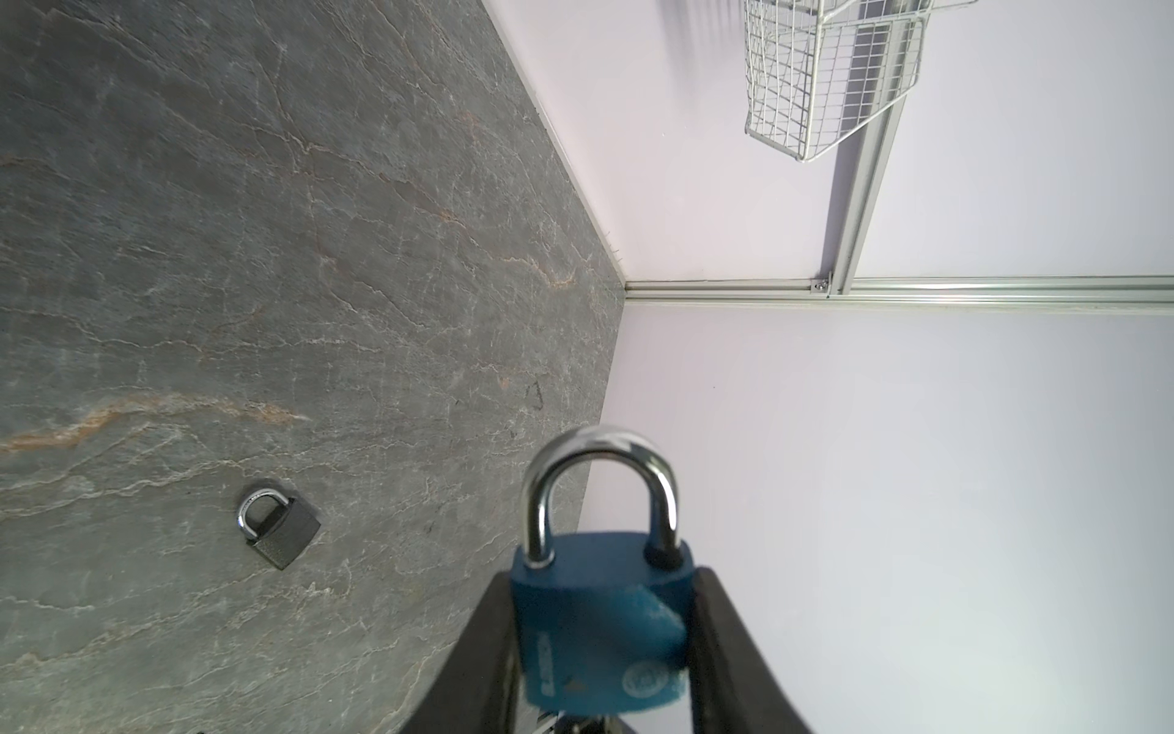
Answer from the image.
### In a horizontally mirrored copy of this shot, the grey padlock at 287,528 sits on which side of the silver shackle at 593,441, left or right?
Right

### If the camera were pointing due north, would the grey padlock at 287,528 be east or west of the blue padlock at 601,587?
West

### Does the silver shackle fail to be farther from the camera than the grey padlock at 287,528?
Yes

